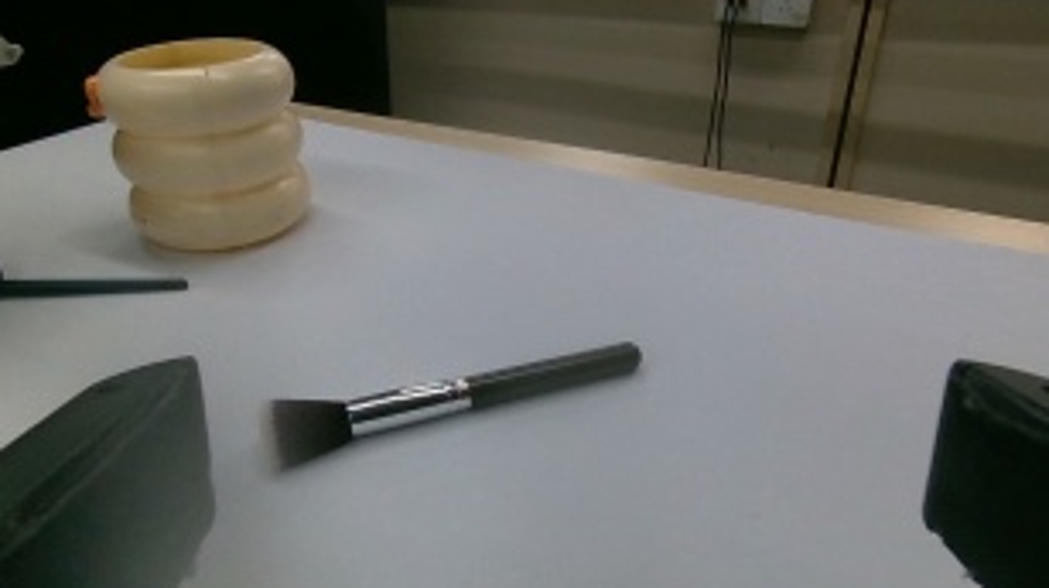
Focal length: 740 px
Query: Ignore everything else; how wide is the pot @ [203, 138]? Roughly is fine.
Result: 10 cm.
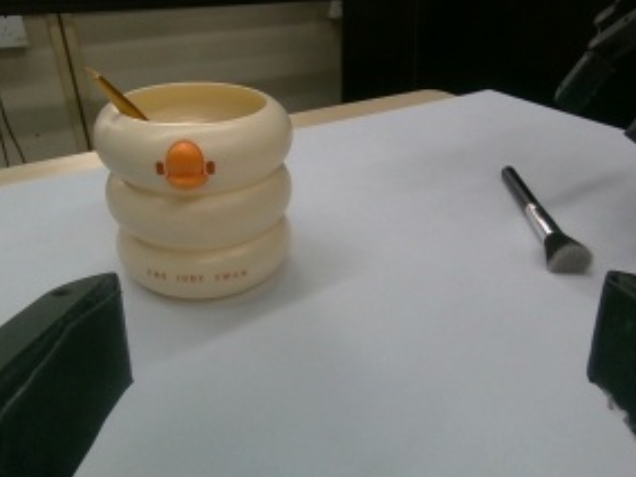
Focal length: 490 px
Query: Ignore everything else; how wide is the cup @ [195, 195]? Roughly is fine.
Result: 10 cm.
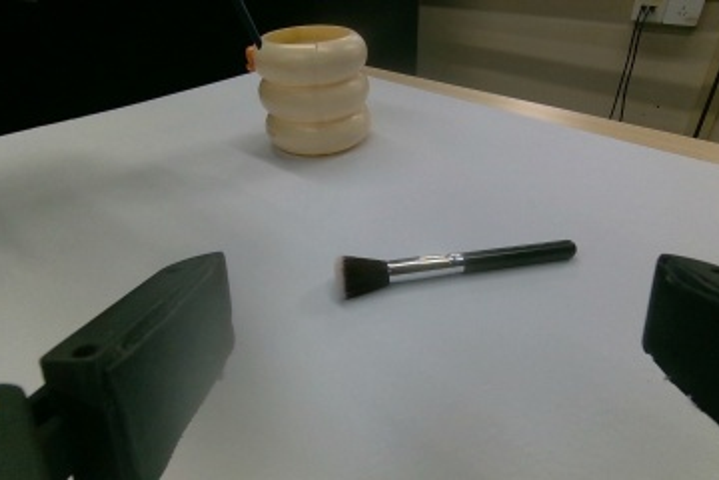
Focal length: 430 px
Query: Ignore everything else; how wide is the holder @ [312, 89]? Roughly is fine.
Result: 10 cm.
